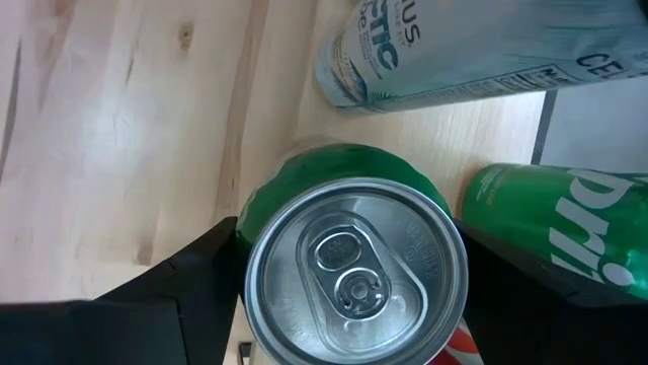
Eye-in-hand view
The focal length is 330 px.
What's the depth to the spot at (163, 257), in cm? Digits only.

22.3

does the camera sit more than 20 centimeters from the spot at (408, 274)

no

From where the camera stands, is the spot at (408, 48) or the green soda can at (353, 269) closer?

green soda can at (353, 269)

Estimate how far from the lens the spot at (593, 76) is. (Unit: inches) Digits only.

2.9

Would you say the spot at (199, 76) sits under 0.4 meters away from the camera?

yes

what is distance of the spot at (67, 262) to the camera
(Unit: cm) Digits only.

20.4

